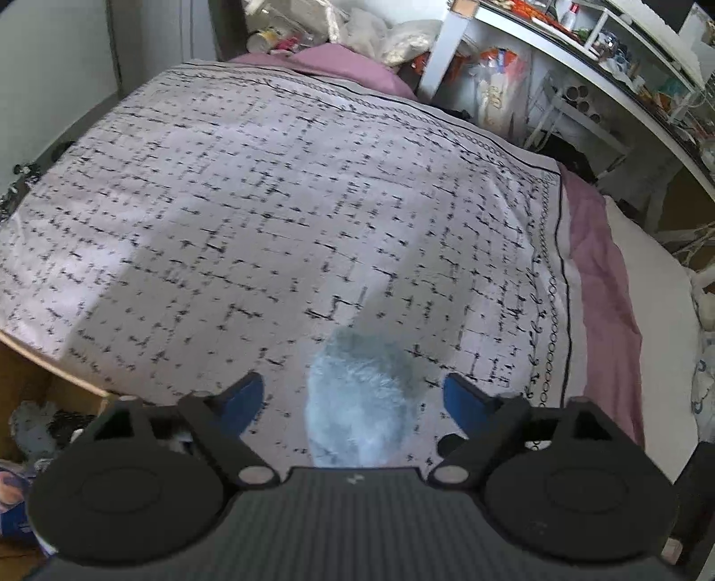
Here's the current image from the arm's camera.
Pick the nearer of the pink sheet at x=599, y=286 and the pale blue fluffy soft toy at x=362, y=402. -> pale blue fluffy soft toy
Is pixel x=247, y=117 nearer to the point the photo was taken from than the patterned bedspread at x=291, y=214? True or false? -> False.
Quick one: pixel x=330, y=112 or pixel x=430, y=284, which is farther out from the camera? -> pixel x=330, y=112
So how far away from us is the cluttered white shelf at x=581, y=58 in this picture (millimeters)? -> 346
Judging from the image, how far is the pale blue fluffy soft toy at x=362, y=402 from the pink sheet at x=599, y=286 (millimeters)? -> 389
